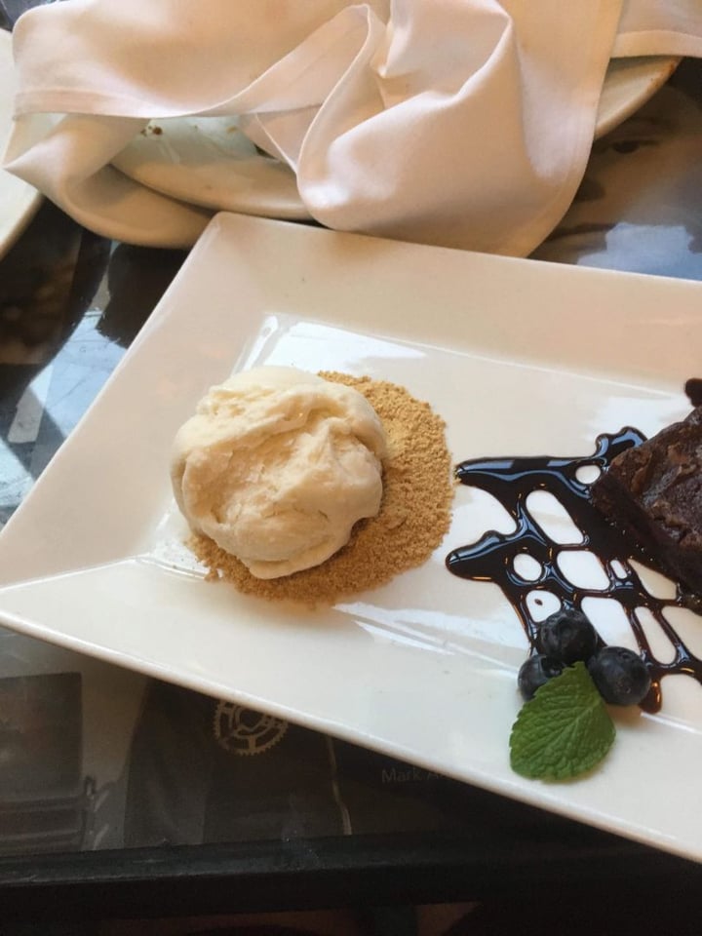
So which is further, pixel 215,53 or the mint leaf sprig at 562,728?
Pixel 215,53 is more distant.

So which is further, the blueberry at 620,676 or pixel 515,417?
Pixel 515,417 is more distant.

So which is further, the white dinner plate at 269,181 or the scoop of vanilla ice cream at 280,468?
The white dinner plate is more distant.

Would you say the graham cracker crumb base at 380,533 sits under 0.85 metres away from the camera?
Yes.

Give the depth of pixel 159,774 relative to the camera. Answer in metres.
0.325 metres, roughly.

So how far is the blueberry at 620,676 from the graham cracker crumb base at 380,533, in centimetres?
Looks like 9.0 centimetres.

